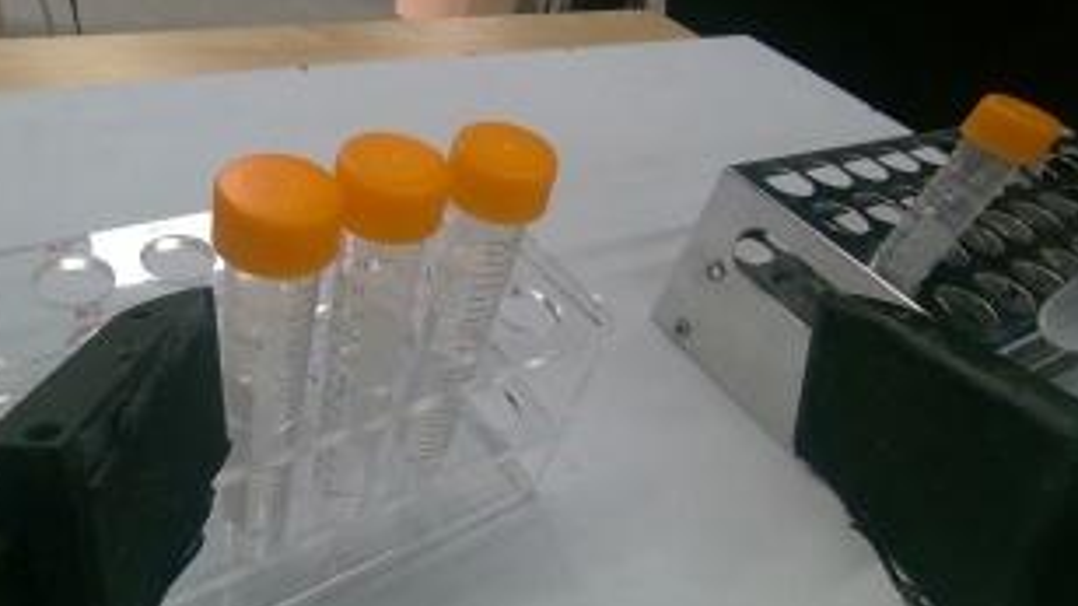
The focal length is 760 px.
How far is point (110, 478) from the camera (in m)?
0.067
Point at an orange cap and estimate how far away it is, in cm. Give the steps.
Pixel: (278, 197)
Endpoints: (215, 217), (337, 217)
Size in pixels = 337 - 215 = 122 px
Real size ≈ 1.9 cm
Depth = focal length · real size / size in pixels = 760 · 1.9 / 122 = 11.8 cm
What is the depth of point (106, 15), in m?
1.957
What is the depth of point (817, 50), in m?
1.203
